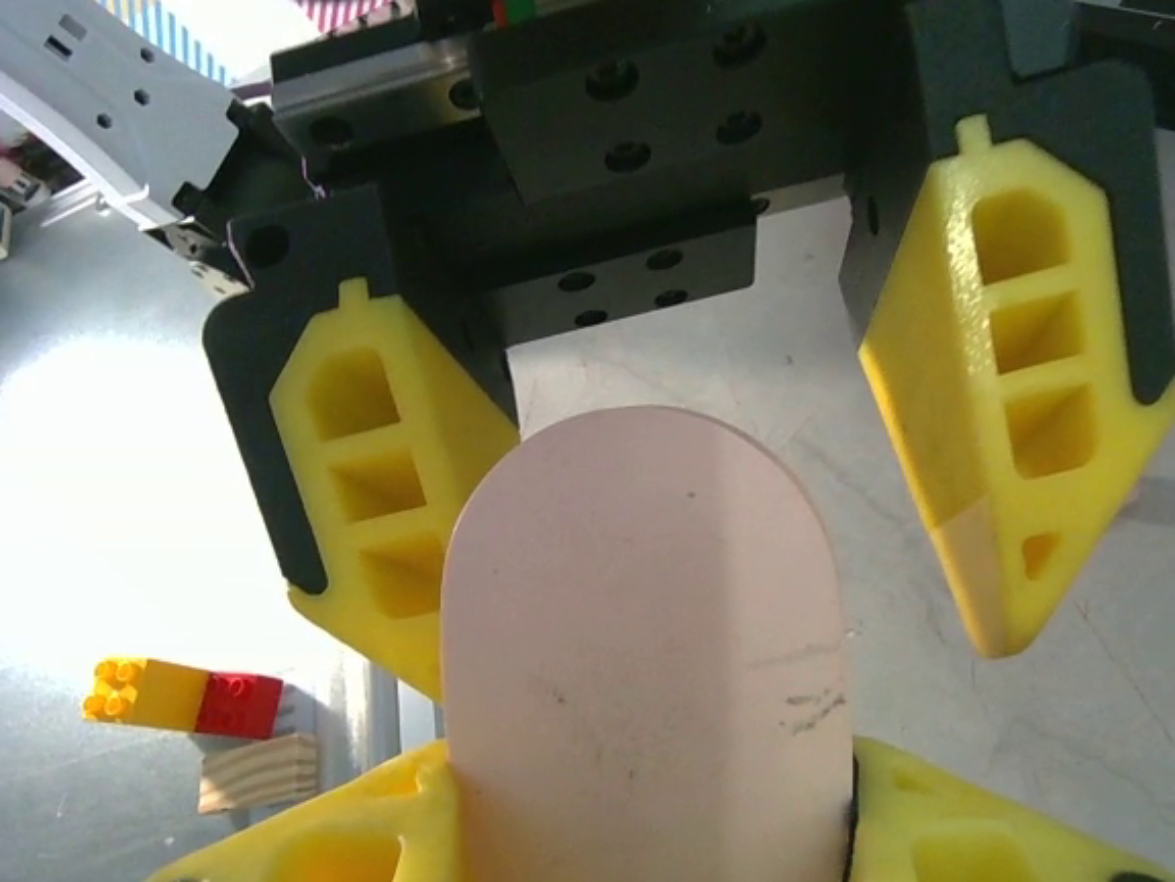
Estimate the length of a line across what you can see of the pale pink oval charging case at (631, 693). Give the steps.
Real size ≈ 3.9 cm
Edges: (443, 693), (847, 693)
Apparent size = 847 - 443 = 404 px
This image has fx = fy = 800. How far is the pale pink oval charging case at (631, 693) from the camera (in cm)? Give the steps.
Depth = focal length · real size / apparent size = 800 · 3.9 / 404 = 7.7 cm
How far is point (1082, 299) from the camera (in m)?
0.093
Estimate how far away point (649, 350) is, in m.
0.426
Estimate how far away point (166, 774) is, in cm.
43.1
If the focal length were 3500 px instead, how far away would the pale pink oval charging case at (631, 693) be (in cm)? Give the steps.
Depth = focal length · real size / apparent size = 3500 · 3.9 / 404 = 33.8 cm
